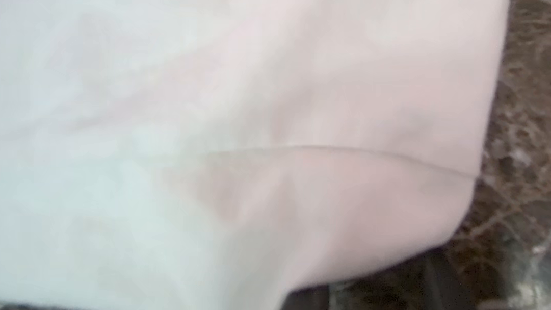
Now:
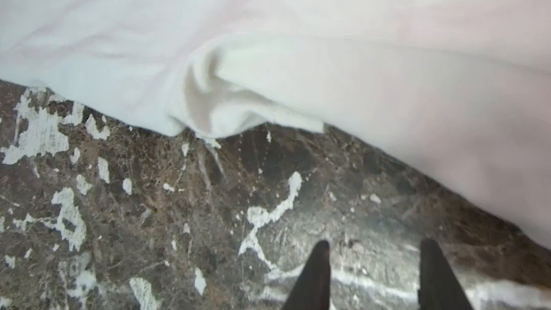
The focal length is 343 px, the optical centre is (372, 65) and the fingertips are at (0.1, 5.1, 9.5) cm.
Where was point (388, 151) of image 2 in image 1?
[69, 306]
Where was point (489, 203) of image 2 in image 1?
out of view
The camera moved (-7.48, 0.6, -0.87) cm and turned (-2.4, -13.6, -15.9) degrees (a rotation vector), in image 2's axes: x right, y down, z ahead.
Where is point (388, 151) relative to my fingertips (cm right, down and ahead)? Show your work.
Match in image 1: (69, 306)
Lens distortion: small
With the camera's turn undone = (69, 306) rotated by (2.4, 13.6, 15.9) degrees = (155, 184)
Parallax in x = 155 - 388 = -233 px
Pixels from centre = 155 - 372 = -217 px
Depth = (focal length · move right - pixels from centre · move ahead) / parallax = (343 · (-7.48) - (-217) · (-0.87)) / (-233) = (-2565.64 - 188.79) / (-233) = -2754.43 / (-233) = 11.8 cm
Right of the camera ≈ 0.6 cm
Down from the camera ≈ 2.7 cm
From the fingertips = (right, down, depth) - fingertips = (0.6, 2.7, 11.8) - (0.1, 5.1, 9.5) = (0.5, -2.4, 2.3) cm
Is that point where the fingertips would close? no
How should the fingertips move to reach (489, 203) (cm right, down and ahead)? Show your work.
Match in image 1: out of view, so can't triangulate
Estimated depth ≈ 11.4 cm
Right of the camera ≈ 3.9 cm
Down from the camera ≈ 4.3 cm
From the fingertips = (right, down, depth) - fingertips = (3.9, 4.3, 11.4) - (0.1, 5.1, 9.5) = (3.8, -0.8, 1.9) cm
Is that point where the fingertips would close? no
